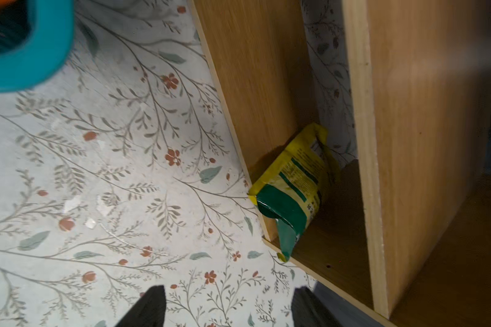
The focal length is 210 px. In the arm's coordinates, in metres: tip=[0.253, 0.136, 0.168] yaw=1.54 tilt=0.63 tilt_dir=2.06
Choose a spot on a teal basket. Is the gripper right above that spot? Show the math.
Teal basket: at (9, 72)
Going straight down, the gripper lands at: (156, 206)
Gap right in the image: about -0.077 m
Gap up in the image: about 0.093 m
Image right, in the arm's axes = (cos(yaw), sin(yaw)) = (cos(1.54), sin(1.54)) = (0.031, 1.000)
Image up, in the arm's axes = (-sin(yaw), cos(yaw)) = (-1.000, 0.031)
Move = gap right * image right + gap up * image up = -0.077 * (0.031, 1.000) + 0.093 * (-1.000, 0.031) = (-0.095, -0.074) m
Target = tip + move = (0.253, 0.136) + (-0.095, -0.074) = (0.158, 0.062) m
Distance to move = sqrt((-0.095)^2 + (-0.074)^2) = 0.120 m
Lined up (within 0.02 m)? 0.120 >= 0.02, so no
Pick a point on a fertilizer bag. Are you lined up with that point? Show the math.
Fertilizer bag: at (293, 187)
Going straight down, the gripper lands at: (156, 206)
Gap right in the image: about 0.155 m
Gap up in the image: about 0.015 m
Image right, in the arm's axes = (cos(yaw), sin(yaw)) = (cos(1.54), sin(1.54)) = (0.031, 1.000)
Image up, in the arm's axes = (-sin(yaw), cos(yaw)) = (-1.000, 0.031)
Move = gap right * image right + gap up * image up = 0.155 * (0.031, 1.000) + 0.015 * (-1.000, 0.031) = (-0.010, 0.155) m
Target = tip + move = (0.253, 0.136) + (-0.010, 0.155) = (0.243, 0.291) m
Distance to move = sqrt((-0.010)^2 + 0.155^2) = 0.155 m
Lined up (within 0.02 m)? 0.155 >= 0.02, so no
